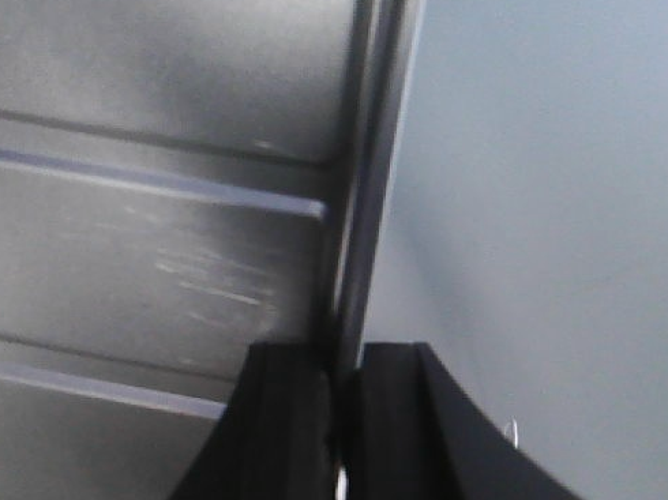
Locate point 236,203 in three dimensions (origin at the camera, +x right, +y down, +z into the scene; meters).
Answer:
(-0.017, -0.008, 0.116)

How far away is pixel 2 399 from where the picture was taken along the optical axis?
5.39 inches

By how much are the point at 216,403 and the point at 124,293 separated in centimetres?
2.8

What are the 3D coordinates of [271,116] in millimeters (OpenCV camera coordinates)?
(-10, -22, 109)

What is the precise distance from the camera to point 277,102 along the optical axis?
0.355ft

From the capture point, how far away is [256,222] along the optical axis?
117 millimetres

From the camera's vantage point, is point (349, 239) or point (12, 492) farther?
point (12, 492)

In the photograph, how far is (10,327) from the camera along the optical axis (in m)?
0.130

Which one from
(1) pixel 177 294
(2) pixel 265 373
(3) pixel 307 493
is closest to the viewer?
(3) pixel 307 493

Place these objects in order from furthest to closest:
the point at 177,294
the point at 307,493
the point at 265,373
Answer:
the point at 177,294 > the point at 265,373 > the point at 307,493

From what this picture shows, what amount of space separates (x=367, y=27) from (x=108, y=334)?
0.073 m

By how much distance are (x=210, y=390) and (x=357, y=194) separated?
0.162ft

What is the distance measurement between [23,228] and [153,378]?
37 millimetres

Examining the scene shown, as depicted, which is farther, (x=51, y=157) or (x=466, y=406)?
(x=51, y=157)

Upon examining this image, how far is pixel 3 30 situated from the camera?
0.109 m

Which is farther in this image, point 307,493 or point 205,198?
point 205,198

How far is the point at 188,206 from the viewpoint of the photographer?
0.385ft

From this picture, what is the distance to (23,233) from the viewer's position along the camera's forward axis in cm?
12.1

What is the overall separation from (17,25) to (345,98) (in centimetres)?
5.5

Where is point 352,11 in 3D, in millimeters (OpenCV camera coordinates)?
(3, -36, 101)

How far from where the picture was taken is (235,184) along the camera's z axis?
11.5 cm

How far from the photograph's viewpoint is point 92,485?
145mm

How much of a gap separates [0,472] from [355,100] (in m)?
0.109
